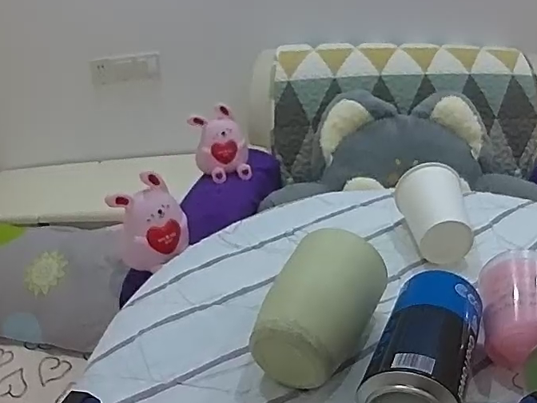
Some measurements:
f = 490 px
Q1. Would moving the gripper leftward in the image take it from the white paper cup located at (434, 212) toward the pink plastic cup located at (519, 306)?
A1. no

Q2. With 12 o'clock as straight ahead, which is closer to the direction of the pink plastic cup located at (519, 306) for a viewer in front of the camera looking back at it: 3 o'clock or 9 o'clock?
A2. 9 o'clock

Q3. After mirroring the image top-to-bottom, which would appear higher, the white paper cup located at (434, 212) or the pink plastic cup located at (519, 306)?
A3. the pink plastic cup

